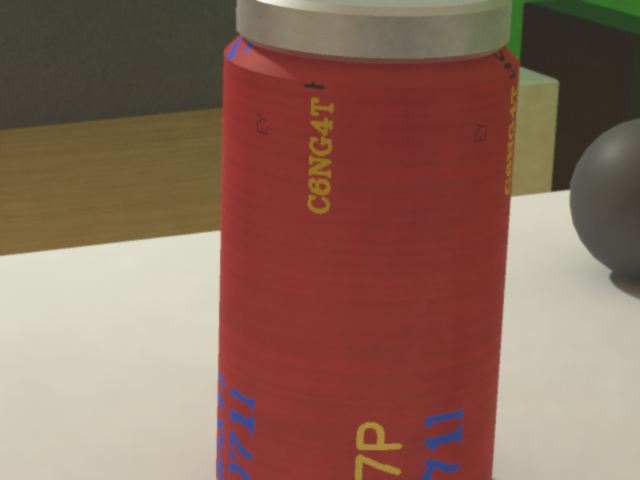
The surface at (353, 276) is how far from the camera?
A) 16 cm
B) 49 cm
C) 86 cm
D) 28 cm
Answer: B) 49 cm
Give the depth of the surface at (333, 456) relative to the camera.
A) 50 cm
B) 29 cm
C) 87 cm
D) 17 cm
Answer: A) 50 cm
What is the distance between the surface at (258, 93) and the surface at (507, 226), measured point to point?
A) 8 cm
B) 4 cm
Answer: A) 8 cm
